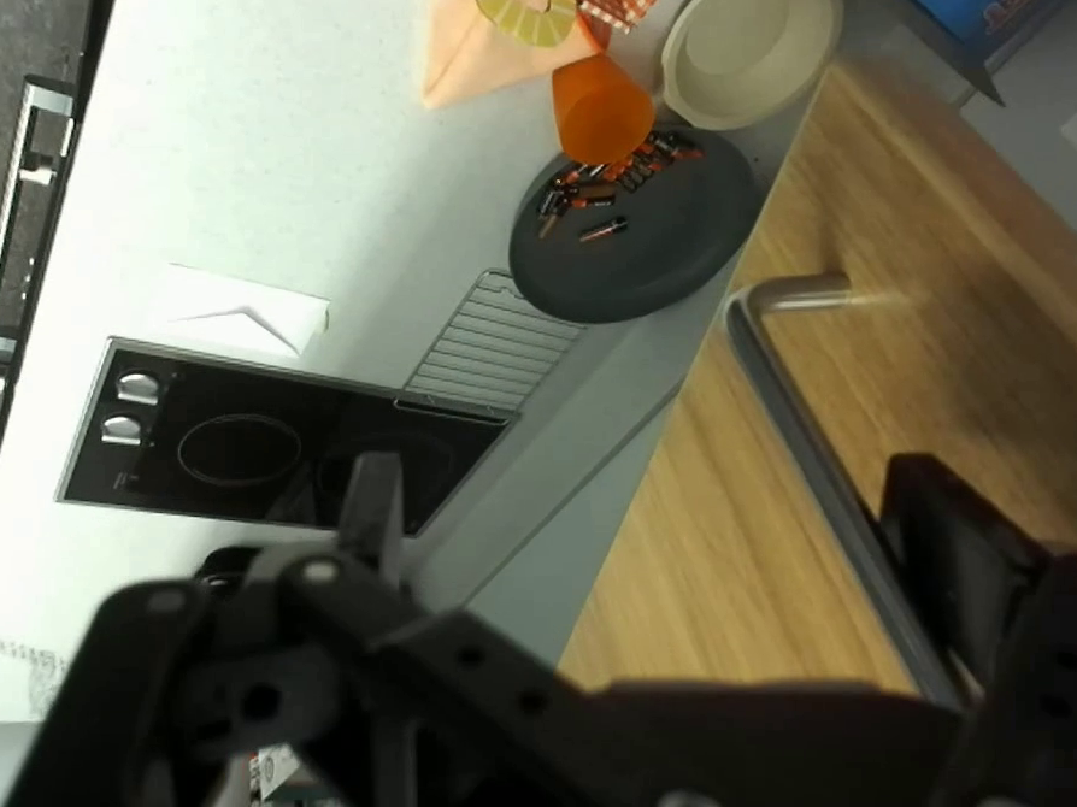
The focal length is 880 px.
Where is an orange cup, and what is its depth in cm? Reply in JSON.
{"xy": [605, 115], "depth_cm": 73.0}
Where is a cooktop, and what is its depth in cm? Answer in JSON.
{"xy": [264, 506], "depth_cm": 120.4}
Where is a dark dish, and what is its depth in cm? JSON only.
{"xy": [637, 277], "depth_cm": 97.1}
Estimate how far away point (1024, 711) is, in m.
0.083
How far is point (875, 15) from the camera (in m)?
0.773
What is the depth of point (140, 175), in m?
0.766
